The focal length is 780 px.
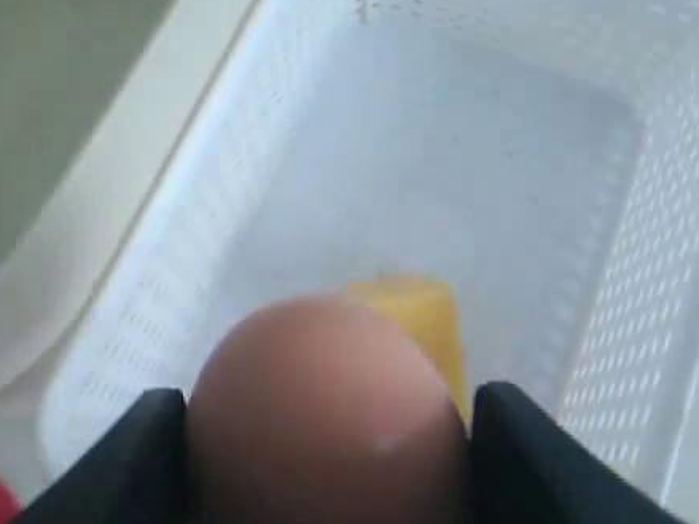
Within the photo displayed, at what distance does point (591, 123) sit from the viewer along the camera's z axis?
0.316 meters

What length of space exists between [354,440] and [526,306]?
0.209m

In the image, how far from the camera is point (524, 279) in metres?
0.298

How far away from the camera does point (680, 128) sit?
28.1 cm

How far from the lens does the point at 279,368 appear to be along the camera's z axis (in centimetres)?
10.0

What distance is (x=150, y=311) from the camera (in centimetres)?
22.9

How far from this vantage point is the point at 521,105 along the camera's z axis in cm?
31.7

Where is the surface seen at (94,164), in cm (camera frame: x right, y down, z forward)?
(-5.5, -2.1, 16.6)

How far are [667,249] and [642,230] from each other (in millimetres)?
32

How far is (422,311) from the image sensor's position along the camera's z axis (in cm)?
24.6

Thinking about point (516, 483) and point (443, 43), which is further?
point (443, 43)

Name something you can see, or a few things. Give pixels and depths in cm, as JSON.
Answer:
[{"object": "brown egg", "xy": [330, 464], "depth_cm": 9.6}]

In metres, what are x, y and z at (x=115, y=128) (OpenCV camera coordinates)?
(-0.050, -0.029, 0.167)

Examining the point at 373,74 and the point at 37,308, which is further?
the point at 373,74

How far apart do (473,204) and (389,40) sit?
0.079 meters

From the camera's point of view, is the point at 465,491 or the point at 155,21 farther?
the point at 155,21

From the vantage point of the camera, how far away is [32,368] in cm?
20.6

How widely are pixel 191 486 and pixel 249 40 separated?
0.151m
